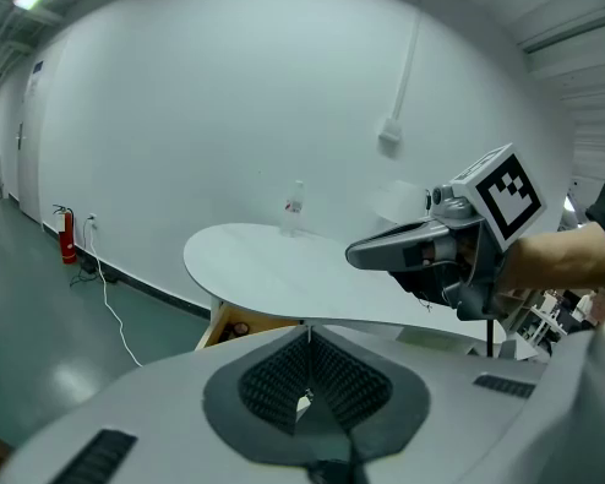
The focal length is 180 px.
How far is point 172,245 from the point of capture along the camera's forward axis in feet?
3.05

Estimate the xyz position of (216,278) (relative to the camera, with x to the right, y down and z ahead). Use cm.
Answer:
(-18.8, 8.1, 38.0)

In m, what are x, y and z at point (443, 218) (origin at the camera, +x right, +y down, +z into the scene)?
(0.132, -0.021, 0.147)

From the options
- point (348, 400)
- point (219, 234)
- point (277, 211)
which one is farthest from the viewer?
point (277, 211)

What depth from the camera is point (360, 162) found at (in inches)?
30.32

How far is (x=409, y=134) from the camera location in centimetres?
71.5

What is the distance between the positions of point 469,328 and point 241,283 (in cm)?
68.9

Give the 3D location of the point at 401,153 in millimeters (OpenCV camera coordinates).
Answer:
(458, -410, 747)

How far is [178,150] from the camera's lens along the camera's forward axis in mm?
771

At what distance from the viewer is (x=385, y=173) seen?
2.559 feet

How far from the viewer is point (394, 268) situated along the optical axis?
158 millimetres

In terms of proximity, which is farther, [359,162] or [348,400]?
[359,162]

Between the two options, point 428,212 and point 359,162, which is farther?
point 359,162

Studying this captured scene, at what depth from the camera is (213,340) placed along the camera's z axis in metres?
0.42

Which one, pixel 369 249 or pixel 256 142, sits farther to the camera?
pixel 256 142

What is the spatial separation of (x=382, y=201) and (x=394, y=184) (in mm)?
90

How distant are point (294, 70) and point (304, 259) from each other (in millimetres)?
829

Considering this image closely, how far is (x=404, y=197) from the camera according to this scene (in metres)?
0.66

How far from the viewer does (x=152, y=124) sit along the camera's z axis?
2.380 feet

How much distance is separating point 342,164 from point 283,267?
54.4 cm

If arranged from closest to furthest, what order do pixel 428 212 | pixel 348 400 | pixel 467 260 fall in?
pixel 348 400 < pixel 467 260 < pixel 428 212

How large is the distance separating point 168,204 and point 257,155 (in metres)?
0.55

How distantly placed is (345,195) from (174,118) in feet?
3.11
